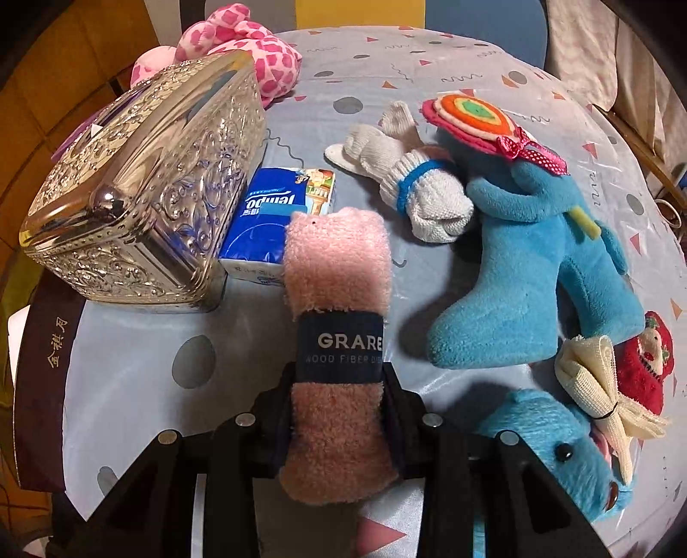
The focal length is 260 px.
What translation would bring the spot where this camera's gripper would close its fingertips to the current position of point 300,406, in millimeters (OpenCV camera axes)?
(-14, 1, -42)

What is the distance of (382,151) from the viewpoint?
143 millimetres

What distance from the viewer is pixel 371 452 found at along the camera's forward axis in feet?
0.267

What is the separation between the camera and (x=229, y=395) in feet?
0.391

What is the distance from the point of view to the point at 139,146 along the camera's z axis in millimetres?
61

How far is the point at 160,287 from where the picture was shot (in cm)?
10.4

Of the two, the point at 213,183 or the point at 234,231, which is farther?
the point at 234,231

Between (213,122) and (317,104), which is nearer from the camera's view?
(213,122)

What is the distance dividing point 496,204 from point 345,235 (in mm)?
77

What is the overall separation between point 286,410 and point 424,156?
0.139 m

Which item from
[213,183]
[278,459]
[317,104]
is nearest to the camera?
[278,459]

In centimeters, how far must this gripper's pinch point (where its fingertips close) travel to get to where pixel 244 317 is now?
5.9

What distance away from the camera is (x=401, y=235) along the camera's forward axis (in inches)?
6.04

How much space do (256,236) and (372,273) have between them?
0.070 meters

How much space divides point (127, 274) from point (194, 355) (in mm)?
59

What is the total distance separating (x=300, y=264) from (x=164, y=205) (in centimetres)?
5.9

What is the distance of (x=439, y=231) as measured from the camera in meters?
0.131

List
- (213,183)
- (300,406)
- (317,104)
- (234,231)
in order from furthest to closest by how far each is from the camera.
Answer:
(317,104) > (234,231) > (213,183) > (300,406)

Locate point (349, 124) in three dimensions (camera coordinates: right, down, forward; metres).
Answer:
(0.011, -0.162, 0.205)

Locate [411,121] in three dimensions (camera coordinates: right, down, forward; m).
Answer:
(0.050, -0.120, 0.142)

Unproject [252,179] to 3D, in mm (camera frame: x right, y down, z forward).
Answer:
(-58, -82, 159)

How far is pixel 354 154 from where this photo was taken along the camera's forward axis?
16.8 centimetres

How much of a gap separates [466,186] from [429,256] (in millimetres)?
47

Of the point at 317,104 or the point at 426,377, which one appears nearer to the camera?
the point at 426,377

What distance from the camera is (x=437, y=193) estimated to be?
11.8 centimetres

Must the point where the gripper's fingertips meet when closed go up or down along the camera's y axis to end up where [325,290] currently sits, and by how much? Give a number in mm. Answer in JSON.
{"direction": "up", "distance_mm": 40}

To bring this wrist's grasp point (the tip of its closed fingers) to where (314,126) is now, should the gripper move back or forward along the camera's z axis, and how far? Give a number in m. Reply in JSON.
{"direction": "forward", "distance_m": 0.077}
